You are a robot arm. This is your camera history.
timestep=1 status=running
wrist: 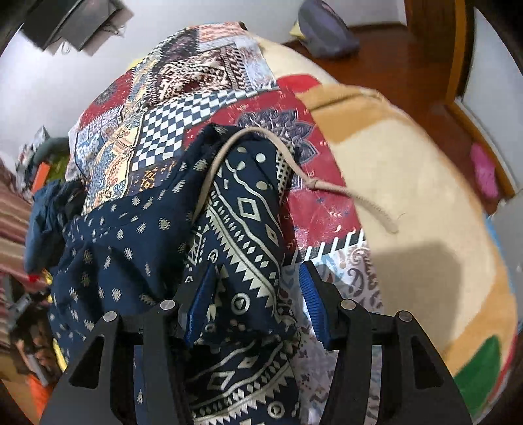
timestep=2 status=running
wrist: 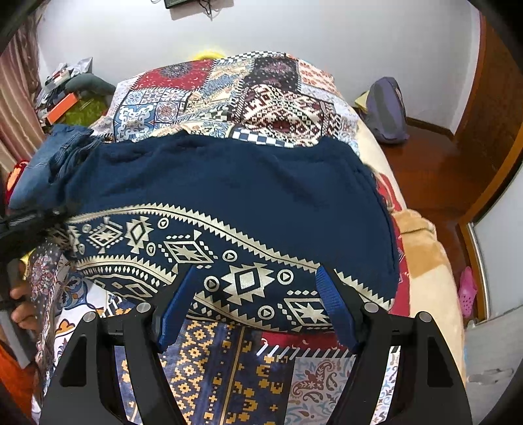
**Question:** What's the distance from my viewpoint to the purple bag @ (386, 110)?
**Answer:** I'd estimate 0.913 meters.

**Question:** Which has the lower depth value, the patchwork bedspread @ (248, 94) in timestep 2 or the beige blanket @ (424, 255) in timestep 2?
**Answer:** Closer: the beige blanket

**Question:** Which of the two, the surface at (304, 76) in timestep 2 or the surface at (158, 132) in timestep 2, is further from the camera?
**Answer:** The surface at (304, 76) in timestep 2 lies farther out.

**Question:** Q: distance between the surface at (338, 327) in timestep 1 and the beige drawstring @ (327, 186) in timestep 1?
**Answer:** Looks like 0.096 meters.

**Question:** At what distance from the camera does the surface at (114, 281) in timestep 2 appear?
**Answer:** Roughly 0.138 meters.

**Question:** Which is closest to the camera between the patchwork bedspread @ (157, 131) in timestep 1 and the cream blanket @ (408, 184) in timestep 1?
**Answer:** That would be the cream blanket.

